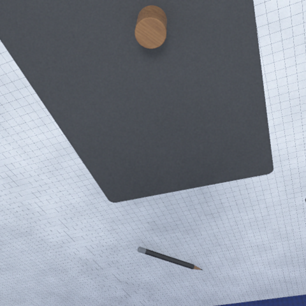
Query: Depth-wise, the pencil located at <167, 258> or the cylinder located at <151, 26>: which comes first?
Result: Pretty sure it's the cylinder.
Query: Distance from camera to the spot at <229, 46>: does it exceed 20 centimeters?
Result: Yes.
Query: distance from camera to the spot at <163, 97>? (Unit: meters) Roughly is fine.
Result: Looks like 0.39 meters.
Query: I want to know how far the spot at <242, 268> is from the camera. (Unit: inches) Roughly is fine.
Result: 26 inches, roughly.
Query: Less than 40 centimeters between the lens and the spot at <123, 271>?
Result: No.
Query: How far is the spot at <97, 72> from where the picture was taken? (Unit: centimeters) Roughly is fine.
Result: About 37 centimeters.
